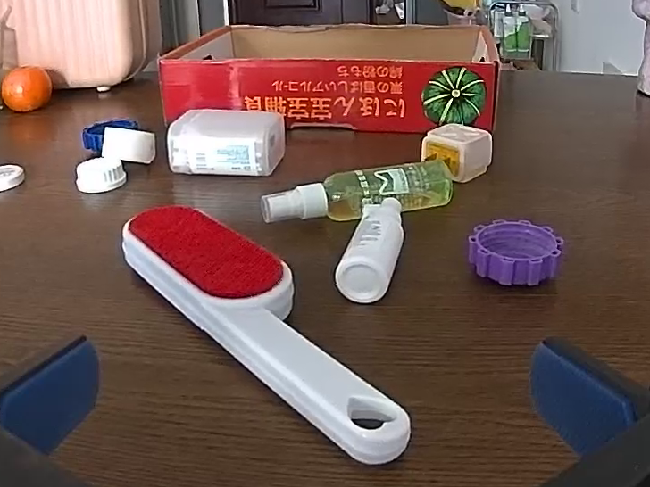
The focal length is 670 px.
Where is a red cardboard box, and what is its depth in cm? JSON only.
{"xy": [387, 78], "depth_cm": 58.7}
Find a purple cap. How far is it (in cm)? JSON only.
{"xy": [511, 251], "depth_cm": 35.3}
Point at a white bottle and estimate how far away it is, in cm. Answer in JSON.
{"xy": [367, 268], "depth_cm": 33.9}
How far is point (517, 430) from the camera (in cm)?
25.0
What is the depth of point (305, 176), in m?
0.518
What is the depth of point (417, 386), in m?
0.281
